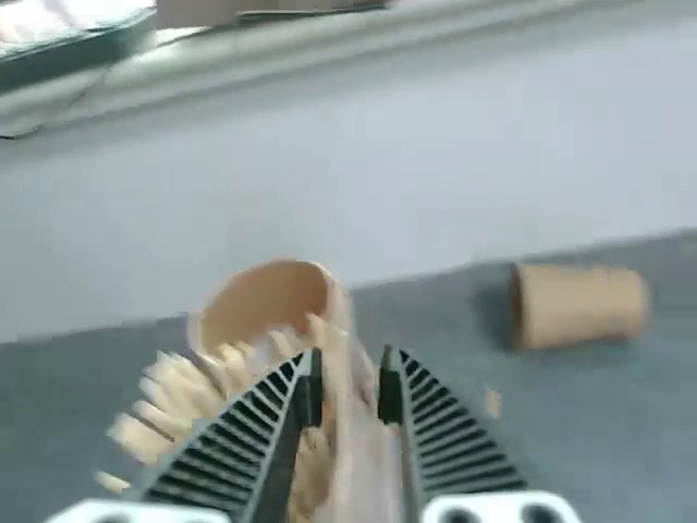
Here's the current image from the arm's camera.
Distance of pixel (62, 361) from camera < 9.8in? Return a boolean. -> false
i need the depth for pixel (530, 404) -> 15.0in
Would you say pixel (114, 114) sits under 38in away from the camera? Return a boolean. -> true
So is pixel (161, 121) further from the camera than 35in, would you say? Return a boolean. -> false
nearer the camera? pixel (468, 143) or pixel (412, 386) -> pixel (412, 386)
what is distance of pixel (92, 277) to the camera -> 21.6in
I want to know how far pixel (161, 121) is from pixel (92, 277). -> 8.8in
